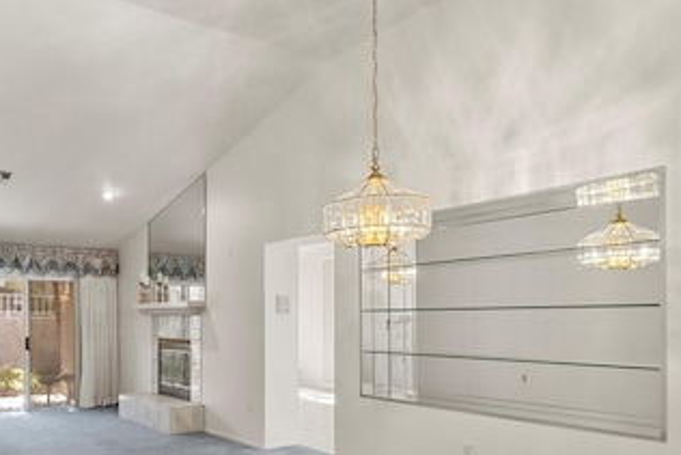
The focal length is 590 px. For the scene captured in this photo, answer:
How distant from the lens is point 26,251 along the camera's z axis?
7.86m

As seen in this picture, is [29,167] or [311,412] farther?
[311,412]

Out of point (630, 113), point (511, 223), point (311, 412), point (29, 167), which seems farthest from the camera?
point (311, 412)

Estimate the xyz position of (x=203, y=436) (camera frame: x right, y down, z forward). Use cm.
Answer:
(-154, 237, 623)

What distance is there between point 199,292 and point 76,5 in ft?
12.0

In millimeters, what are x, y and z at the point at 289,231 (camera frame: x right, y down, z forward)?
(-519, 60, 5683)

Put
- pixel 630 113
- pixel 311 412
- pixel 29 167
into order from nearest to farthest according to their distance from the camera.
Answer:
pixel 630 113
pixel 29 167
pixel 311 412

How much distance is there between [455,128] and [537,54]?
64 centimetres

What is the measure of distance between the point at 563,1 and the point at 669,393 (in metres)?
2.33

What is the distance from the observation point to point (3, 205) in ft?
21.5

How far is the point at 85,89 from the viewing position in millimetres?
4934

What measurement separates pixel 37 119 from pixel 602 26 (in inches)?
171

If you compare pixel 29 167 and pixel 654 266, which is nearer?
pixel 654 266

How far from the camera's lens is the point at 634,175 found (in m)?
3.78

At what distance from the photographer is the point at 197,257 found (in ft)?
22.8

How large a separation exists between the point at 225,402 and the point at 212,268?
156cm

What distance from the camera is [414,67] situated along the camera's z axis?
483 centimetres

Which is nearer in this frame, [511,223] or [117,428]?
[511,223]

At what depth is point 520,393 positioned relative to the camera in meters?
4.69

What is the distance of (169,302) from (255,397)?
1.99 metres

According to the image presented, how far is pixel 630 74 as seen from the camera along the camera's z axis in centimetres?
383

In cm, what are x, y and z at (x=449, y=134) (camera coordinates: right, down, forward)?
(70, -61, 458)

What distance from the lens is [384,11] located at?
4798 millimetres
